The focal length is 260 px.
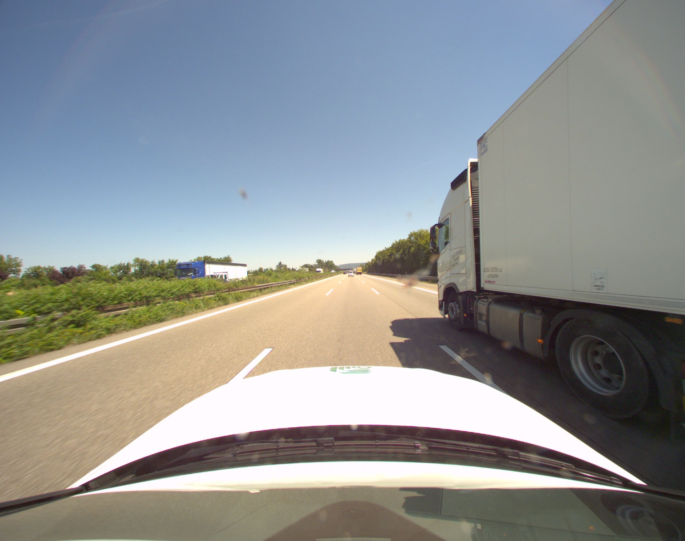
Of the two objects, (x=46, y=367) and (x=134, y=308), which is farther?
(x=134, y=308)

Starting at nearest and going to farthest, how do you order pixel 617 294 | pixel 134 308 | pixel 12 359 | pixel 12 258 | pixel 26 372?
pixel 617 294
pixel 26 372
pixel 12 359
pixel 134 308
pixel 12 258

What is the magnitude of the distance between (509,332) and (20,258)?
9871 cm

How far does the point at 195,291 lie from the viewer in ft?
36.4

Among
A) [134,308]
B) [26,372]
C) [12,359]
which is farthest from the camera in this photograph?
[134,308]

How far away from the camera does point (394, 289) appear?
2097 cm

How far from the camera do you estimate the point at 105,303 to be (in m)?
7.01

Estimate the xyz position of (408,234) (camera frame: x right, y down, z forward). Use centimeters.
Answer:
(1230, -678, 5161)

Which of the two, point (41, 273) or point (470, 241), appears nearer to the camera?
point (470, 241)

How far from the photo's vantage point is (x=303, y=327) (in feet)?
23.1

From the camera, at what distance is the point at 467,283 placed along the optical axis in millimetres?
5614

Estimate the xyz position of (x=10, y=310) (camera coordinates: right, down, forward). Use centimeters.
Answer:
(-683, 83, 519)

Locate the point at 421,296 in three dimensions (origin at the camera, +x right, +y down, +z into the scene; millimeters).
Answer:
(4210, 1558, 14498)

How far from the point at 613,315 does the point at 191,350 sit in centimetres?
689

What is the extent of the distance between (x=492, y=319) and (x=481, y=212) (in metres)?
2.03

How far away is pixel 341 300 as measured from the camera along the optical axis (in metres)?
13.8

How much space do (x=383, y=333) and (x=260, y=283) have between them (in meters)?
15.5

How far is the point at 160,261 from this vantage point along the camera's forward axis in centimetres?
7910

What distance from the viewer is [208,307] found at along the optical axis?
11.2 meters

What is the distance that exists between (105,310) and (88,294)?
0.59m

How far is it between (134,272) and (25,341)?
87.1 m

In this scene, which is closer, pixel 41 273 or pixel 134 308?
pixel 134 308

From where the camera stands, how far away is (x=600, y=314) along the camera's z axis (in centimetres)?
326
